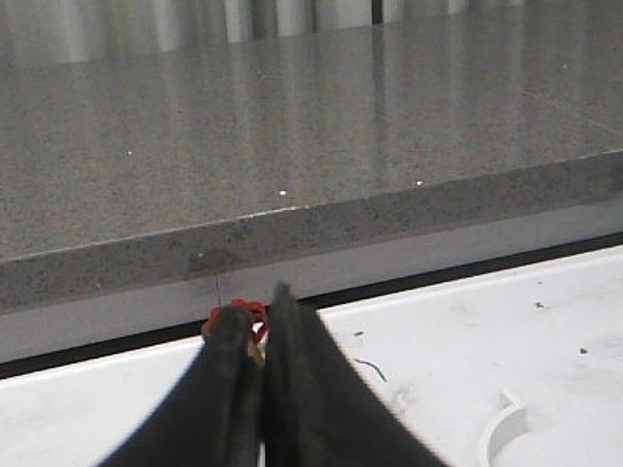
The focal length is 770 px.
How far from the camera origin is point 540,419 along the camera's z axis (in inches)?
20.05

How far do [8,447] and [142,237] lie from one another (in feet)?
0.543

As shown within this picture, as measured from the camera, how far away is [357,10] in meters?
1.178

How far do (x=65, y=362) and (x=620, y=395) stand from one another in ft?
1.300

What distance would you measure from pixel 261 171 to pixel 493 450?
30.4 cm

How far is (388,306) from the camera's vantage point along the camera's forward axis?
2.095ft

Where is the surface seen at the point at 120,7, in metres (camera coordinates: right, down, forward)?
(-0.278, -0.330, 1.092)

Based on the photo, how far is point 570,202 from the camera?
0.670 m

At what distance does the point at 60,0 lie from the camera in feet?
3.383

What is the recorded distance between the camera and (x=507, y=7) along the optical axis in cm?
127.2

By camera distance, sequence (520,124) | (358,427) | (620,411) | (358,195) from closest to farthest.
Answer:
1. (358,427)
2. (620,411)
3. (358,195)
4. (520,124)

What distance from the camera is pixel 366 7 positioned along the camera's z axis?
1.182 meters

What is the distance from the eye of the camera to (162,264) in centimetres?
57.9

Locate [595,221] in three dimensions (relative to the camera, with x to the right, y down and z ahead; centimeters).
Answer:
(25.2, -1.1, 70.3)

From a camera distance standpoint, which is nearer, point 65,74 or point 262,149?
point 262,149

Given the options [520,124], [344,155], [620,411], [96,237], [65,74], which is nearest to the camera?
[620,411]

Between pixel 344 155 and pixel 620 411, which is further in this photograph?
pixel 344 155

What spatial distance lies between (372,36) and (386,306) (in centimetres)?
59.7

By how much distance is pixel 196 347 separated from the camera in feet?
1.941

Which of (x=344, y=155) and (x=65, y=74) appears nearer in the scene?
(x=344, y=155)

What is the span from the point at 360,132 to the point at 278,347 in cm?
64.4

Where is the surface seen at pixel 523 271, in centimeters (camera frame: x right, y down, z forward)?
(18.1, 3.2, 67.6)

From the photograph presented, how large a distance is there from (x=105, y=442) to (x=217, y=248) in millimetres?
161
